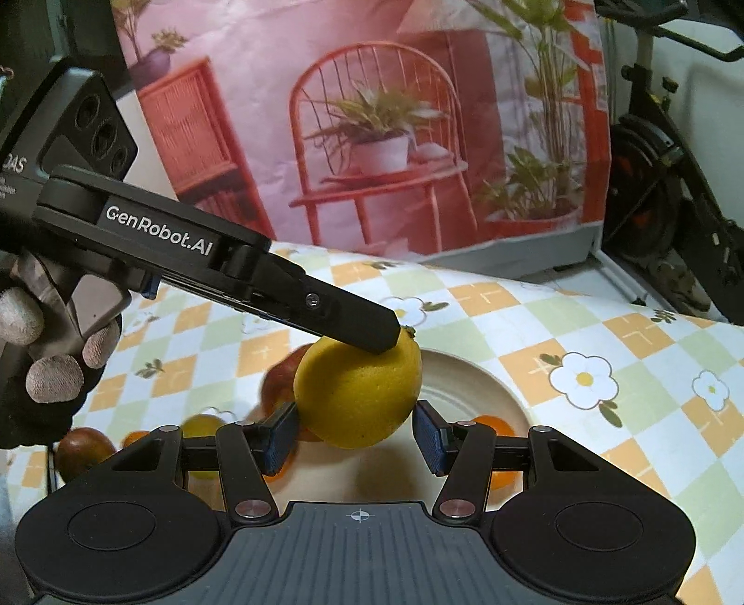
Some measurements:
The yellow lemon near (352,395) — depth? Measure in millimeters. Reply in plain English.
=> Somewhere near 120 millimetres.
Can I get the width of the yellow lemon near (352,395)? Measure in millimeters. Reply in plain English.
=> Close to 47 millimetres.
